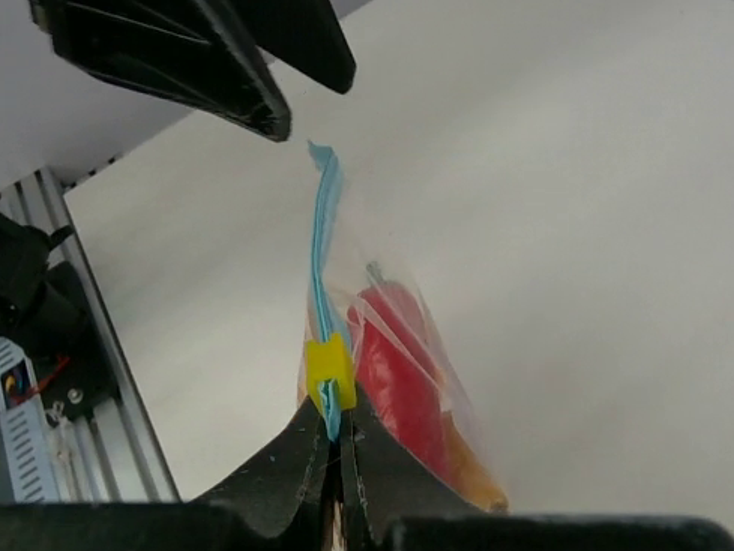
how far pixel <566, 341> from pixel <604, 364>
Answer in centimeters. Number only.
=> 3.2
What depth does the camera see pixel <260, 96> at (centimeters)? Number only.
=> 20.4
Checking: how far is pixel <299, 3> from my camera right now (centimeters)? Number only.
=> 22.3
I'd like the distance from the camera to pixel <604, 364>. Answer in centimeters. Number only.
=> 42.7
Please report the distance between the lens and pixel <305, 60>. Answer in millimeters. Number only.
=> 234
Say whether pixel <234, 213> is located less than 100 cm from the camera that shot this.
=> yep
